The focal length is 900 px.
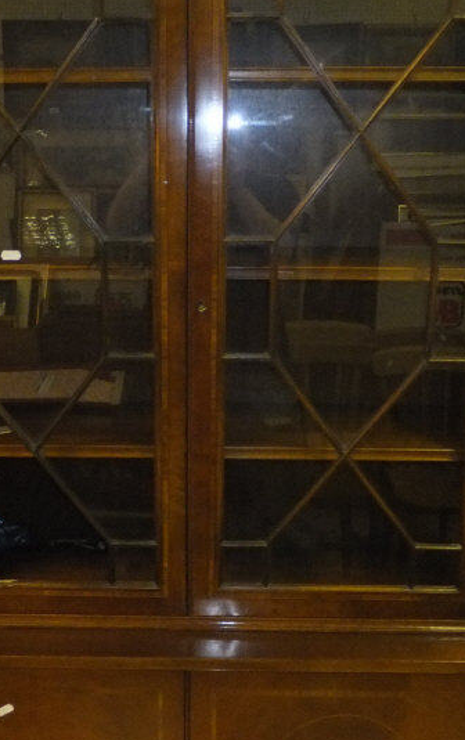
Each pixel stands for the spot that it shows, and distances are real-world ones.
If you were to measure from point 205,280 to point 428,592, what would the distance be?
65cm

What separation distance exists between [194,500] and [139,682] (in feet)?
1.08

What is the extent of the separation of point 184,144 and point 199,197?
8 centimetres

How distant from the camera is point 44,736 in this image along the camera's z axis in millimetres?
1521

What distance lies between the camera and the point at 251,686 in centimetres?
149

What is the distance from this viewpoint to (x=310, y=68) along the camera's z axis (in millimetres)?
1377

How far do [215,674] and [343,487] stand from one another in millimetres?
386

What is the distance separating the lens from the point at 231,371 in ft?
4.80

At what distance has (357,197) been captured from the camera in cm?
145

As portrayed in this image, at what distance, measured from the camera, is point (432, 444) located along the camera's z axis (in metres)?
1.50

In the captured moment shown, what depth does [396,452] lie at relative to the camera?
1490mm

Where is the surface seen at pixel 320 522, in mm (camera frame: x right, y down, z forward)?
(155, 270, 1579)

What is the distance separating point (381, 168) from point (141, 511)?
2.24 feet

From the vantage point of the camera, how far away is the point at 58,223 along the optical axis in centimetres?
145

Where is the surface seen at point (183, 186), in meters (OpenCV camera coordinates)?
(-0.07, -0.28, 1.37)

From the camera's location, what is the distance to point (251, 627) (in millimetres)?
1511

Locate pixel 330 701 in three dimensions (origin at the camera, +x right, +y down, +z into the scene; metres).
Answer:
(0.17, 0.57, 1.50)

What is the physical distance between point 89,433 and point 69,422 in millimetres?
38
